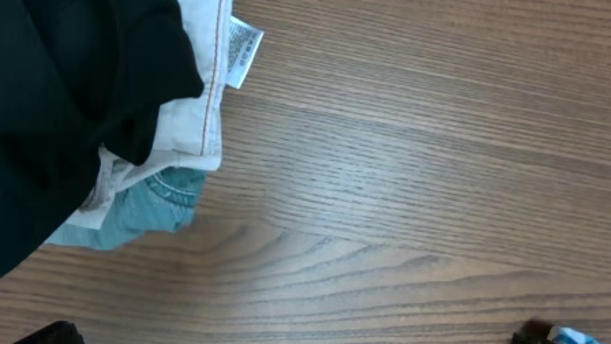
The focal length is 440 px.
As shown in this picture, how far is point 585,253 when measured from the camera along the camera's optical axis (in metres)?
0.357

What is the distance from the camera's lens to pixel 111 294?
0.302 metres

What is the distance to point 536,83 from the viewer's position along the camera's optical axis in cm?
35.2

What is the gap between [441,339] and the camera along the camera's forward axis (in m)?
0.337

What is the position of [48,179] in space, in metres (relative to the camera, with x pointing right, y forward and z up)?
(-0.112, 0.189, -0.003)

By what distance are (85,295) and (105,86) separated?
0.181 metres

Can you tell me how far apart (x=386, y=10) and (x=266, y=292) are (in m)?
0.226

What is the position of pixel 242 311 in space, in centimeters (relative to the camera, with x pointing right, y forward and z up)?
(-4.6, 31.5, -10.1)

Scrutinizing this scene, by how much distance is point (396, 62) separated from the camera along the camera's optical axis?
33.5cm

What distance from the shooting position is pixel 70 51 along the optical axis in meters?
0.173

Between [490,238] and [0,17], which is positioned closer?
[0,17]

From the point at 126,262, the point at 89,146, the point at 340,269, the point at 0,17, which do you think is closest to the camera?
the point at 0,17

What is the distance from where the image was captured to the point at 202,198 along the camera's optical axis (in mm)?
312

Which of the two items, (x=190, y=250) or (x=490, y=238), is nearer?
(x=190, y=250)

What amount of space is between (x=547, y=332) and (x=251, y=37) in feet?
1.046

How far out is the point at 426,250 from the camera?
33.7 cm

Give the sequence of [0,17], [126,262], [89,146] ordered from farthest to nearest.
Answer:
1. [126,262]
2. [89,146]
3. [0,17]

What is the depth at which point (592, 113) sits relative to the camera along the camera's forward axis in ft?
1.178

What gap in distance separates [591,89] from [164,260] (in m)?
0.356

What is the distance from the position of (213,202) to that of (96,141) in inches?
4.78

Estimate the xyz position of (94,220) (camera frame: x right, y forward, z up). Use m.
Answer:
(-0.114, 0.236, -0.026)

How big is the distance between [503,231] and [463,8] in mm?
174

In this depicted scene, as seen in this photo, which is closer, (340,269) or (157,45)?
(157,45)
